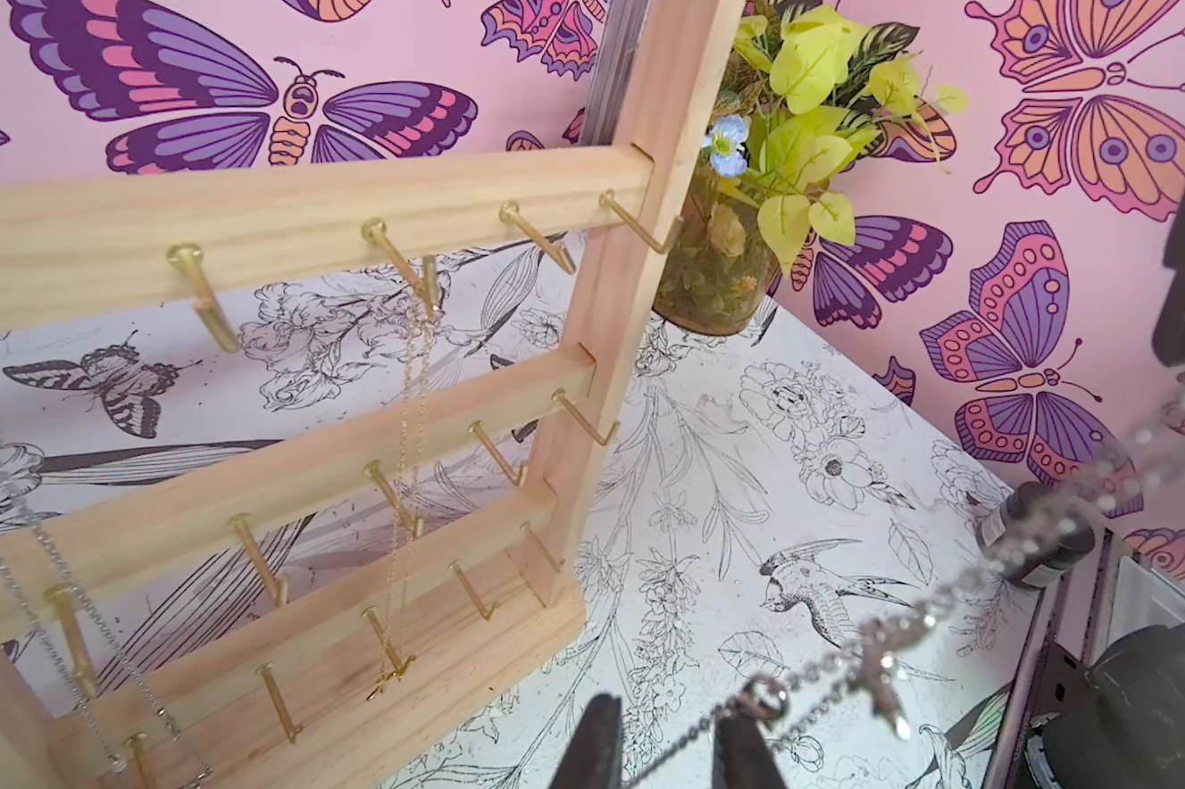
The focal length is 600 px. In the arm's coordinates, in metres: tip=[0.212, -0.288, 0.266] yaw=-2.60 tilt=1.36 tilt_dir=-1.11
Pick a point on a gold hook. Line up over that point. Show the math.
Gold hook: pixel (185, 256)
Where the gripper would land: below the image
Error right in the image: about -0.111 m
Error up in the image: about 0.076 m
Image right, in the arm's axes = (cos(yaw), sin(yaw)) = (cos(-2.60), sin(-2.60)) = (-0.857, -0.516)
Image up, in the arm's axes = (-sin(yaw), cos(yaw)) = (0.516, -0.857)
Move = error right * image right + error up * image up = -0.111 * (-0.857, -0.516) + 0.076 * (0.516, -0.857) = (0.134, -0.008) m
New position = tip + move = (0.212, -0.288) + (0.134, -0.008) = (0.346, -0.296) m
Distance to move = sqrt(0.134^2 + (-0.008)^2) = 0.134 m
Lined up to begin with (within 0.02 m)? 0.134 >= 0.02, so no
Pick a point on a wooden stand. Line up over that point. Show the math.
Wooden stand: pixel (54, 253)
Where the gripper would land: below the image
Error right in the image: about -0.126 m
Error up in the image: about 0.063 m
Image right, in the arm's axes = (cos(yaw), sin(yaw)) = (cos(-2.60), sin(-2.60)) = (-0.857, -0.516)
Image up, in the arm's axes = (-sin(yaw), cos(yaw)) = (0.516, -0.857)
Move = error right * image right + error up * image up = -0.126 * (-0.857, -0.516) + 0.063 * (0.516, -0.857) = (0.140, 0.011) m
New position = tip + move = (0.212, -0.288) + (0.140, 0.011) = (0.352, -0.277) m
Distance to move = sqrt(0.140^2 + 0.011^2) = 0.140 m
Lined up to begin with (within 0.02 m)? 0.140 >= 0.02, so no
